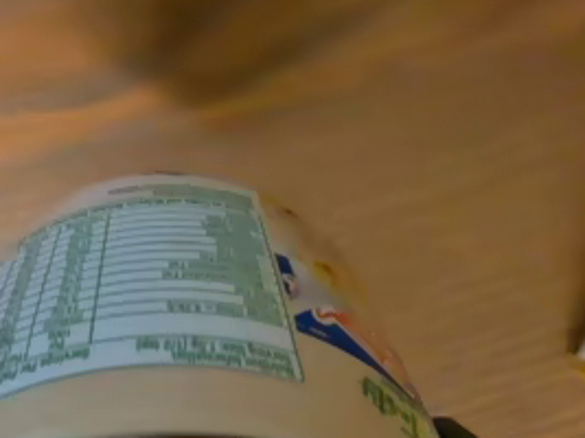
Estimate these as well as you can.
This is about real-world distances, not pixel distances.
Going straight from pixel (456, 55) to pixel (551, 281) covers 8.0 centimeters.
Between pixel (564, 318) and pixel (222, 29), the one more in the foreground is pixel (222, 29).
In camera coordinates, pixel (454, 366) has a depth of 25.0 centimeters.
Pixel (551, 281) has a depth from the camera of 25.2 centimeters.
